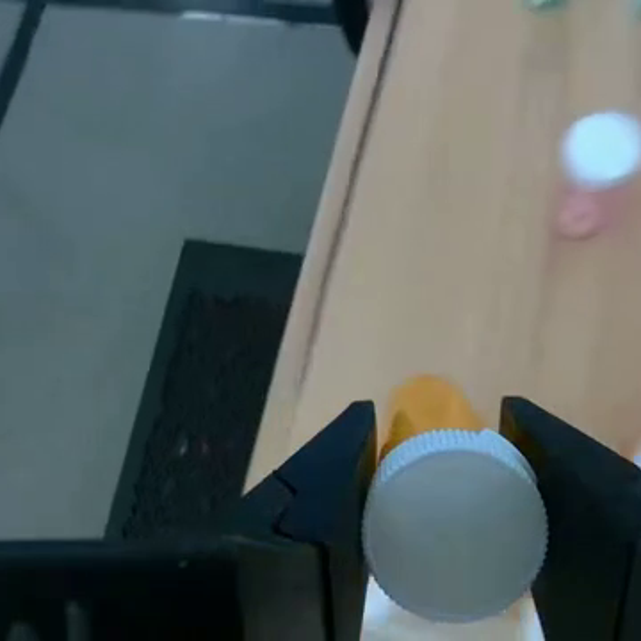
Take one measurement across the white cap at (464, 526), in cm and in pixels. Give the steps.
Physical span ≈ 2.4 cm
Opposite edges: (364, 526), (545, 526)
Apparent span = 545 - 364 = 181 px
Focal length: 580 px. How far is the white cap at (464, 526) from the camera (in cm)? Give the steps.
Distance from the camera = focal length × physical span / apparent span = 580 × 2.4 / 181 = 7.7 cm
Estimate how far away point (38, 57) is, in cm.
167.3
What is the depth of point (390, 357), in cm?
25.9
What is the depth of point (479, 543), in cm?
7.6
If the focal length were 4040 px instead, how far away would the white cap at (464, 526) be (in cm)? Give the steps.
Distance from the camera = focal length × physical span / apparent span = 4040 × 2.4 / 181 = 53.6 cm
